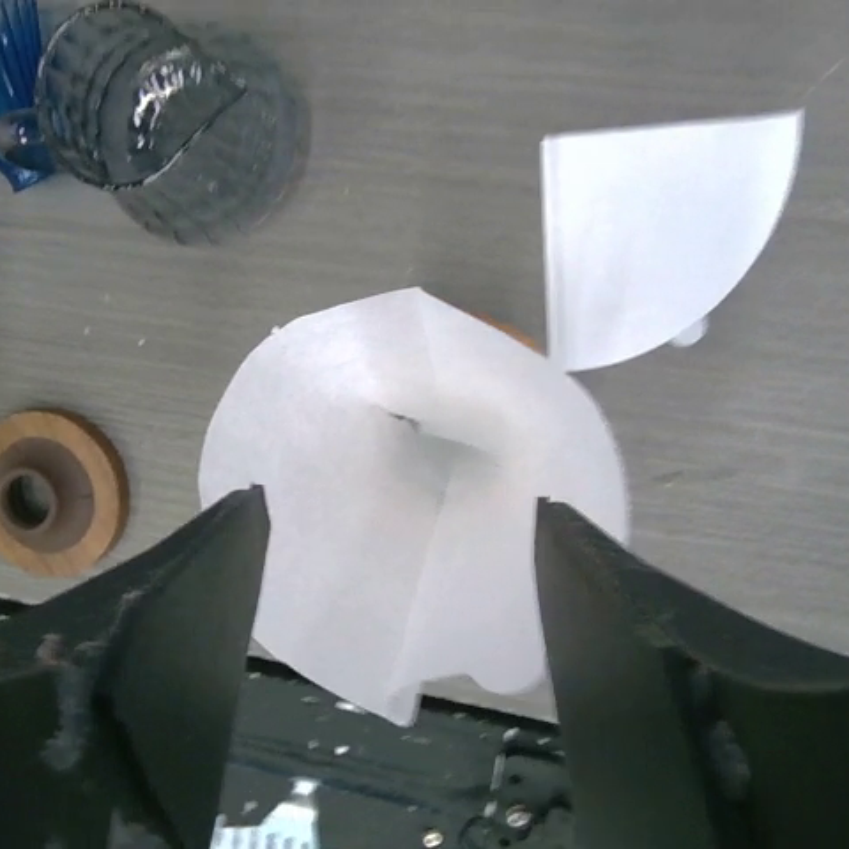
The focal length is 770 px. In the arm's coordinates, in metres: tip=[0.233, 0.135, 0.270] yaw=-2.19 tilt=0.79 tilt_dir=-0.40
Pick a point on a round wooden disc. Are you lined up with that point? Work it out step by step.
Round wooden disc: at (50, 496)
Spot straight below the gripper: (508, 403)
Error right in the image ≈ -0.254 m
Error up in the image ≈ -0.057 m
Image right, in the arm's axes = (cos(yaw), sin(yaw)) = (cos(-2.19), sin(-2.19)) = (-0.580, -0.814)
Image up, in the arm's axes = (-sin(yaw), cos(yaw)) = (0.814, -0.580)
Move = error right · image right + error up · image up = -0.254 · (-0.580, -0.814) + (-0.057) · (0.814, -0.580) = (0.101, 0.240) m
New position = tip + move = (0.233, 0.135) + (0.101, 0.240) = (0.334, 0.375) m
Length of the move = √(0.101² + 0.240²) = 0.260 m
Lined up (within 0.02 m)? 0.260 ≥ 0.02, so no
